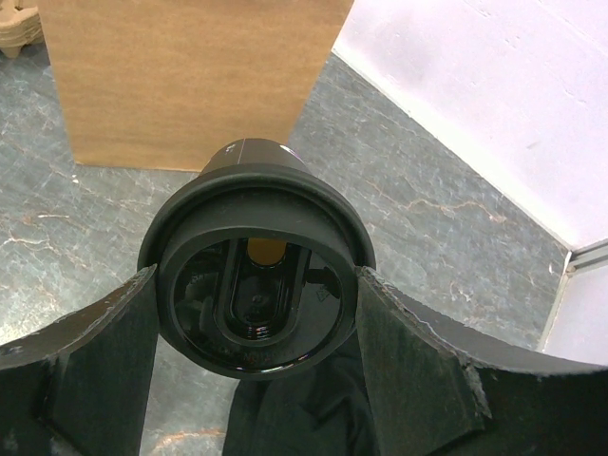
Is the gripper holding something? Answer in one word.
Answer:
Yes
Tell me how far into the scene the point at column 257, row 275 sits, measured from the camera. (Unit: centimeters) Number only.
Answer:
14.3
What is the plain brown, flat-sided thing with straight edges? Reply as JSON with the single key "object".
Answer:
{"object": "cardboard box"}
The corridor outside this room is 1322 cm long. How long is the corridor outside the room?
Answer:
1322 cm
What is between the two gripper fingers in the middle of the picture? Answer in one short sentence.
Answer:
It is a glossy black rounded object with a hollow in it.
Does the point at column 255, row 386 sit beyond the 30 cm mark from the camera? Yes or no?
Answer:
Yes.
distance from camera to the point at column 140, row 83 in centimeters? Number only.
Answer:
38.9
